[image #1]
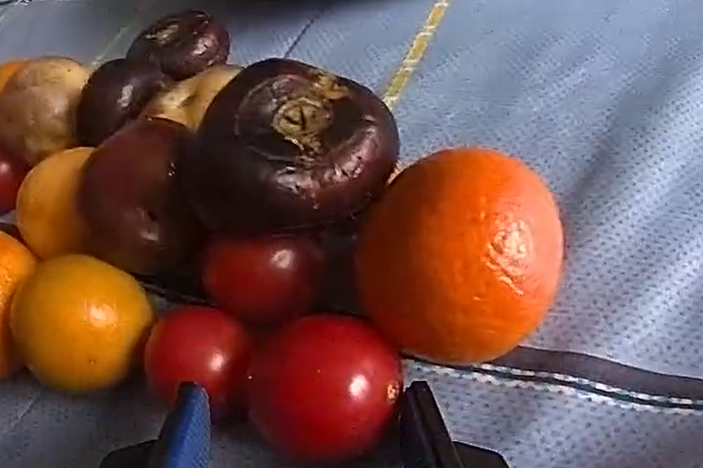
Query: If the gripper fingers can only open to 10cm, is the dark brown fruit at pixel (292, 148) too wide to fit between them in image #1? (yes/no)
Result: no
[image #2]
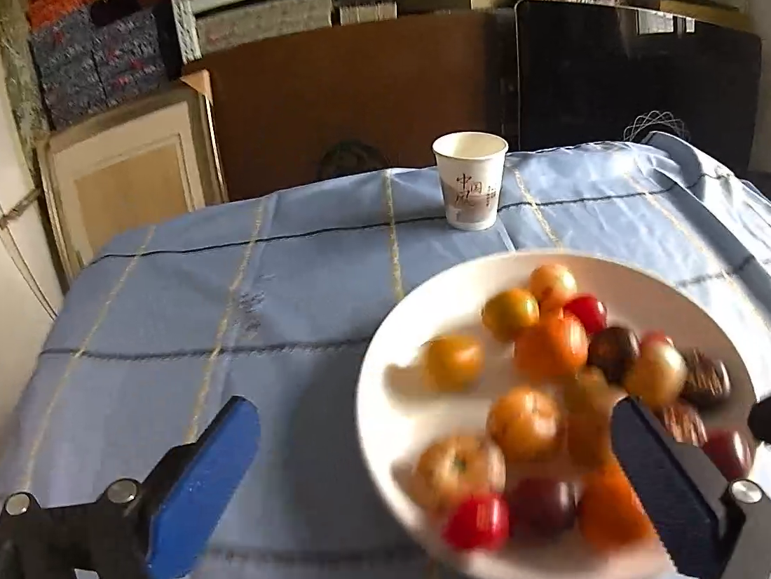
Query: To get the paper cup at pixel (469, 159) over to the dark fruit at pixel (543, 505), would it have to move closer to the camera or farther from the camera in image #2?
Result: closer
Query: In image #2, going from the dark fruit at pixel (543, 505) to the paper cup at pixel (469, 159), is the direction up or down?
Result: up
